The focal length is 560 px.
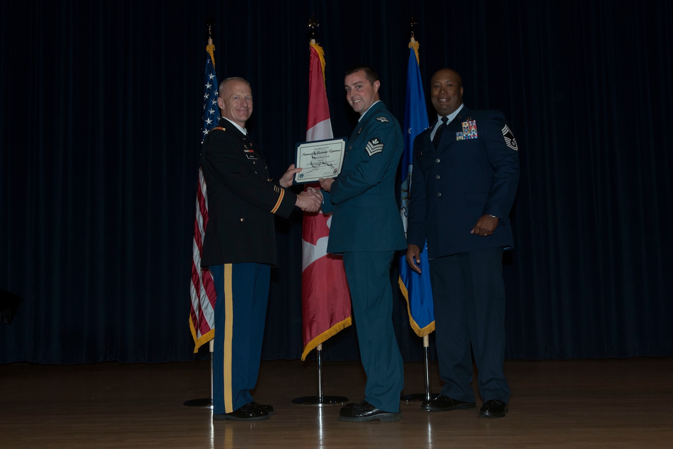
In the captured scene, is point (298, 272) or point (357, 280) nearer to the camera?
point (357, 280)

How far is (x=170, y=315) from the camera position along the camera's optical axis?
202 inches

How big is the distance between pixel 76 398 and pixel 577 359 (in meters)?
4.15

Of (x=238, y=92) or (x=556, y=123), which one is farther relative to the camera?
(x=556, y=123)

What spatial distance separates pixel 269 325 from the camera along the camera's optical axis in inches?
201

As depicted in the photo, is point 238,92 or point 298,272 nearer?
point 238,92

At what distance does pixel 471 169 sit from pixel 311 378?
2159mm

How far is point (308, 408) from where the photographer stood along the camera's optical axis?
2.97m

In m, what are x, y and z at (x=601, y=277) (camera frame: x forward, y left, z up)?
(5.18, -2.47, -0.49)

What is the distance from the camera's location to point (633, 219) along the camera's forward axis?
5.29 metres

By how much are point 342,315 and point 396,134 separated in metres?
1.27

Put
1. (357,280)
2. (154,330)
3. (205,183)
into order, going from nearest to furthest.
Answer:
(357,280) → (205,183) → (154,330)

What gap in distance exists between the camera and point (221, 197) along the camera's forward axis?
2.79 meters

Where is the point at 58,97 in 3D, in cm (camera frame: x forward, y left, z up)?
(539, 270, 123)

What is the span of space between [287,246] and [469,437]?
320 cm

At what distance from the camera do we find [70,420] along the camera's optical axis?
2715 millimetres

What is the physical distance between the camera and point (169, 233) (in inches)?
206

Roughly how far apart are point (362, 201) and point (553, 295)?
3.23 metres

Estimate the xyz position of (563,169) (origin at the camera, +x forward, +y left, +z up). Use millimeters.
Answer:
(5305, -2163, 525)

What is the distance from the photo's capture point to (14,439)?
233 cm

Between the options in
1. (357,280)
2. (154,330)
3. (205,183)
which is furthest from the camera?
(154,330)

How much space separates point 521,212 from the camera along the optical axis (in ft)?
17.2

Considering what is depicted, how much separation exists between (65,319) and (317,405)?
3.22 m
